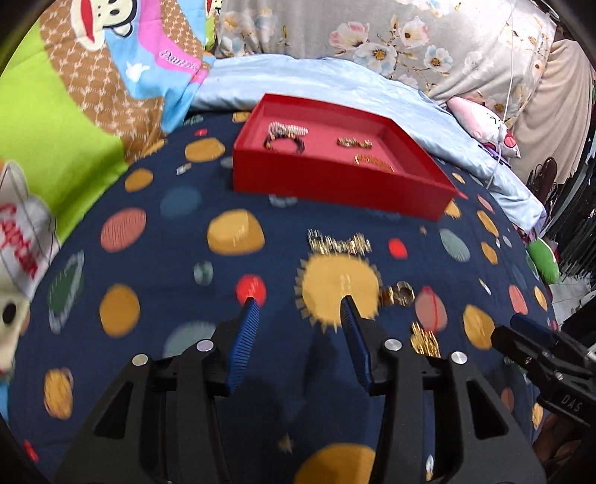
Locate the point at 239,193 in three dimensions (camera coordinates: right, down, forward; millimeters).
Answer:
(-57, -47, 213)

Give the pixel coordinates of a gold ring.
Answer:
(399, 294)

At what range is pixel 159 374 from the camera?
0.202 feet

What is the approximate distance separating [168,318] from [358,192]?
194 mm

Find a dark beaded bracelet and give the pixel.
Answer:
(284, 143)

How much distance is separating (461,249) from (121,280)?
1.101 ft

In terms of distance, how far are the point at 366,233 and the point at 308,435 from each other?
172mm

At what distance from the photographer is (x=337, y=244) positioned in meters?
0.19

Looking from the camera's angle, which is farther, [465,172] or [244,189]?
[465,172]

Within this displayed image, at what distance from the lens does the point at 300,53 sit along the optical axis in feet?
2.78

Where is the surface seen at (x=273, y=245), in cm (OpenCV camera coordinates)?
(-1.9, 0.3, 17.9)

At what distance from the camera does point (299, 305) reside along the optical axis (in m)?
0.15

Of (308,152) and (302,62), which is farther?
(302,62)

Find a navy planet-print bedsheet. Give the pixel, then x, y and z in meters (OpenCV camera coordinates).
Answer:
(157, 238), at (-0.115, -0.003, 0.162)

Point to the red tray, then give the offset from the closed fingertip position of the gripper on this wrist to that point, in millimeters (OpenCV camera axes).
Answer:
(335, 185), offset (35, -87, 77)

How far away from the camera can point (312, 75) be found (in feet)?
2.20

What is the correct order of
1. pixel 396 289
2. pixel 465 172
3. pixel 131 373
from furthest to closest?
pixel 465 172 > pixel 396 289 > pixel 131 373

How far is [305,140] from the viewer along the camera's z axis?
320 mm

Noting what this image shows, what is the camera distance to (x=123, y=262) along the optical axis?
0.14 meters

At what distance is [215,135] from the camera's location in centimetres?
29.7

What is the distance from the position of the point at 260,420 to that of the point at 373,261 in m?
0.15
